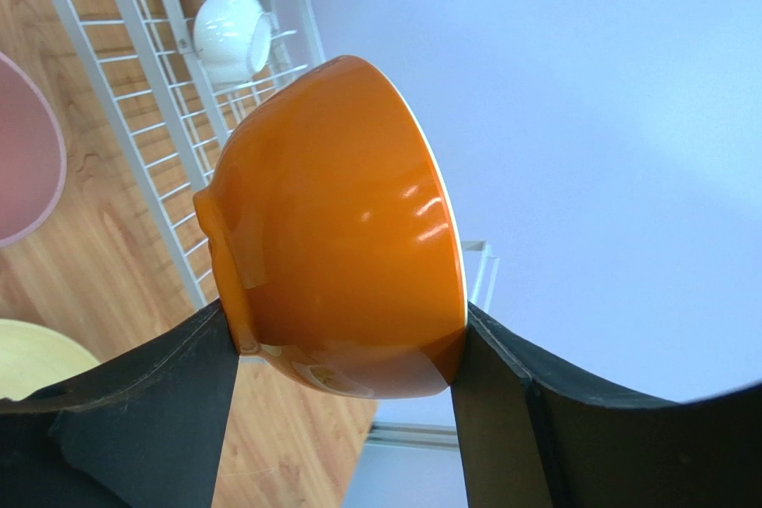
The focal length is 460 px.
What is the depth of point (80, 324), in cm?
34.1
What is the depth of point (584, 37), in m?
0.484
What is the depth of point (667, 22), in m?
0.452
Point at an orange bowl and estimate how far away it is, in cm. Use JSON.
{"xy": [328, 223], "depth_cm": 10.8}
